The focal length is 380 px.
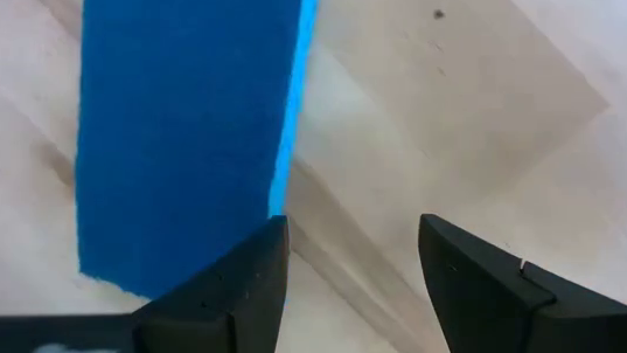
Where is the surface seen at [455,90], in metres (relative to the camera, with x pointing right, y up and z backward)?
(0.041, 0.025, -0.108)

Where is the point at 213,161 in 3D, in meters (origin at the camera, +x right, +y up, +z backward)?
(-0.029, 0.004, -0.113)

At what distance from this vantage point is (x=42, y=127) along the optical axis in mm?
137

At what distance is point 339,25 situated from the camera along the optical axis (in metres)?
0.111

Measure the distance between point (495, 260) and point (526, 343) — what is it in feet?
0.062

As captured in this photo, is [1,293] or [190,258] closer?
[190,258]

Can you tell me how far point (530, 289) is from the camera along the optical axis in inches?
2.51

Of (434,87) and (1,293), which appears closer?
(434,87)

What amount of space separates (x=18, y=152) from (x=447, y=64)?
152 millimetres

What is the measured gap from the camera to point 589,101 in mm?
101

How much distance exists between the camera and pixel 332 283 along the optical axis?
12.7cm

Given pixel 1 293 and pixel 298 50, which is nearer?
pixel 298 50

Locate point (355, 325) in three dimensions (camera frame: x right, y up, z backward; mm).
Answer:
(14, -50, -129)

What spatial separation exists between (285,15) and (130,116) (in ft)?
0.182

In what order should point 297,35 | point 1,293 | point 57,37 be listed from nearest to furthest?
1. point 297,35
2. point 57,37
3. point 1,293

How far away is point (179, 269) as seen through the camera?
122 mm

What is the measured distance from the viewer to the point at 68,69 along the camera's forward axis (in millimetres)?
131

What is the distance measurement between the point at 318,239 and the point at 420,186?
37 mm

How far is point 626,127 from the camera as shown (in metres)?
0.101

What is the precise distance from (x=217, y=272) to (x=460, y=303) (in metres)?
0.051

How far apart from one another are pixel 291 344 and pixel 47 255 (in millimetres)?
99

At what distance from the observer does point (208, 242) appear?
0.387ft

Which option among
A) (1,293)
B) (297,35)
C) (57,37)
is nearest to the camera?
(297,35)
